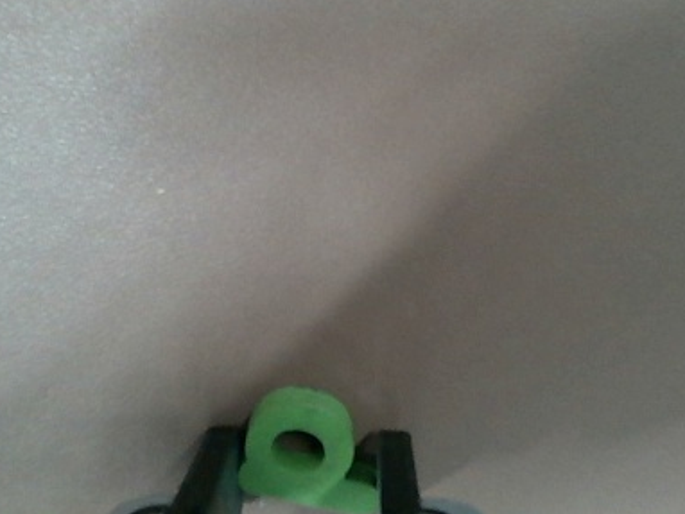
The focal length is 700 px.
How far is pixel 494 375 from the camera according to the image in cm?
15.9

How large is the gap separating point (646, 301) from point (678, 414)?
1.21 inches

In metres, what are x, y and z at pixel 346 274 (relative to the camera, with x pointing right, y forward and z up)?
(0.001, 0.151, -0.004)

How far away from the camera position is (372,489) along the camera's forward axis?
15.5cm

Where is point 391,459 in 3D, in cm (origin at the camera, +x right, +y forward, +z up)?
(1.0, 14.4, -4.1)

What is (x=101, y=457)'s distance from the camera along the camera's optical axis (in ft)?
0.526

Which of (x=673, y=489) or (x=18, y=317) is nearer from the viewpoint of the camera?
(x=18, y=317)

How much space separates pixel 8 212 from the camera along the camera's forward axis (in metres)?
0.144

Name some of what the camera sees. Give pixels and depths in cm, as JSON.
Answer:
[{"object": "stem", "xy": [273, 432], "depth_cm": 15.2}]

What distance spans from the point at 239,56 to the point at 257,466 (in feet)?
0.288

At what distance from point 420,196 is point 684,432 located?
88 millimetres

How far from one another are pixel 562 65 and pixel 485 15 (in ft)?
0.064

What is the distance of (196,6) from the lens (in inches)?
5.31

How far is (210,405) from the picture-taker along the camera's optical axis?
0.518 ft

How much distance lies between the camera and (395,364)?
15.7cm

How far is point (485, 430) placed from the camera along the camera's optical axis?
0.163 metres

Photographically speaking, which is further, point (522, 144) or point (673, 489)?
point (673, 489)
